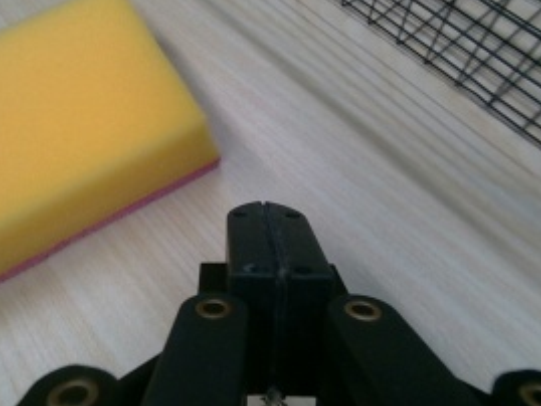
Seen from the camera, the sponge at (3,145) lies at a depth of 0.12m.
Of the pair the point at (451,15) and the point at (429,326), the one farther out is the point at (451,15).
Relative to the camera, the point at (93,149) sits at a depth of 0.12m.
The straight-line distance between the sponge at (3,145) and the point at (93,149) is 0.03m.
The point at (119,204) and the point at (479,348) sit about 0.11m from each other.
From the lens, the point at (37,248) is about 0.13m away.
